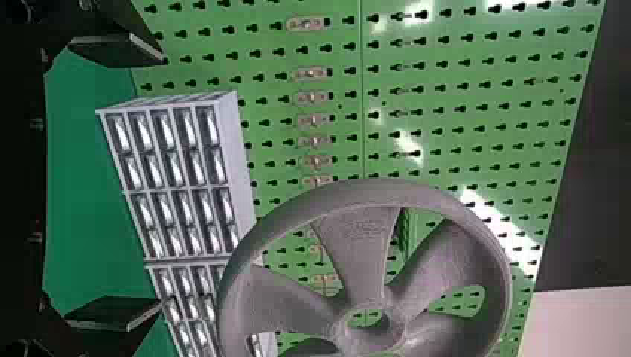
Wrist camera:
Query: Is the pegboard seen at (448, 69) less than 30 centimetres out from the lens? Answer yes or no.
Result: no
Query: Calculate the distance from pixel (442, 171) to pixel (63, 290). Give it in cm.
Result: 78.1
Query: Report the depth value at pixel (277, 262). Give it in cm.
Result: 87.9
